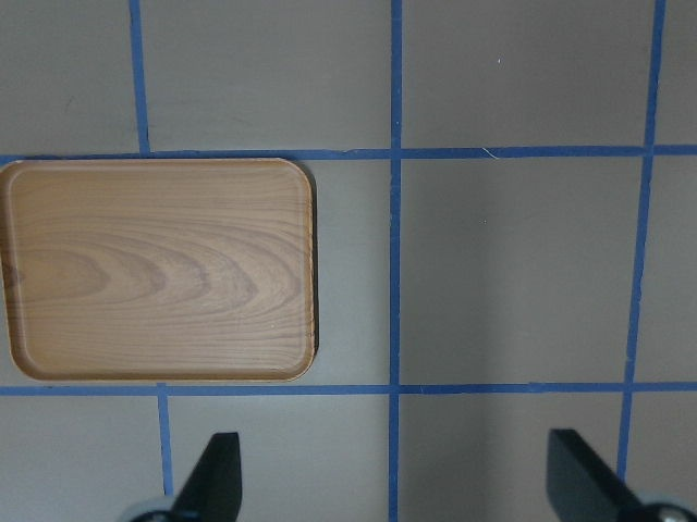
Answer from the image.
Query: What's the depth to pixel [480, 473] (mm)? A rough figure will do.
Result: 540 millimeters.
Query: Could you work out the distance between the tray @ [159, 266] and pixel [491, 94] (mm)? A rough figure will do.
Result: 365 millimeters.
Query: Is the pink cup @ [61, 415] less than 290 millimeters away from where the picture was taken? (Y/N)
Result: No pink cup in this image.
